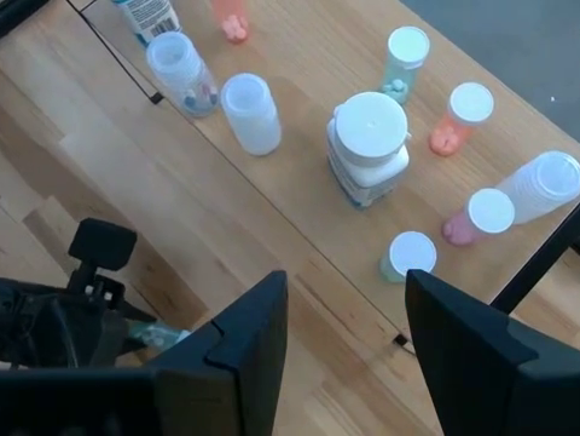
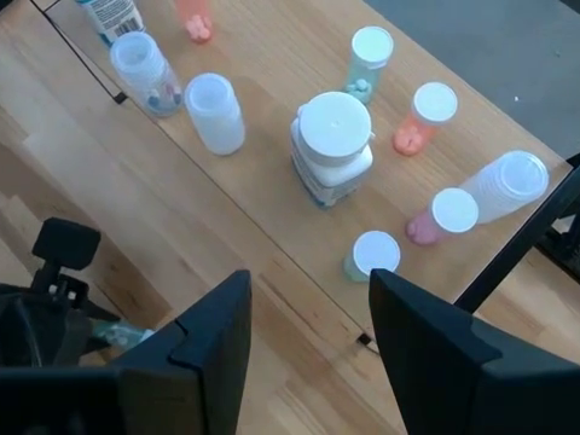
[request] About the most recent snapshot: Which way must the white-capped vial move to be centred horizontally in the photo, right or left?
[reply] Right
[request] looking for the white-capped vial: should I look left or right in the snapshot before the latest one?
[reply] Left
